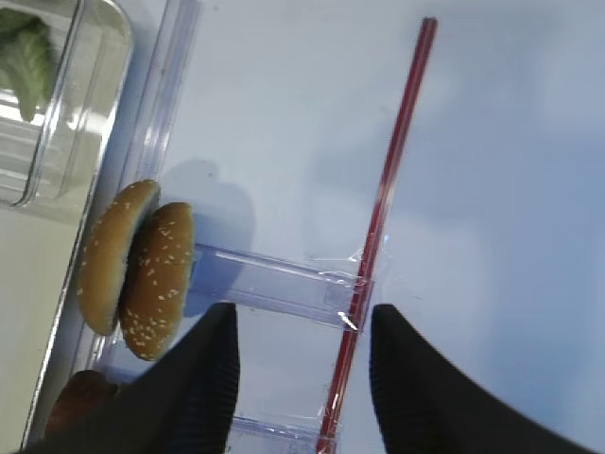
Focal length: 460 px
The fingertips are 8.2 inches off the tabletop.
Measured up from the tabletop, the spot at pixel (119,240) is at 3.5 inches.
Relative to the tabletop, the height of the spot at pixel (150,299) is 3.3 inches.
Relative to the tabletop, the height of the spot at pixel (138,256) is 2.8 inches.
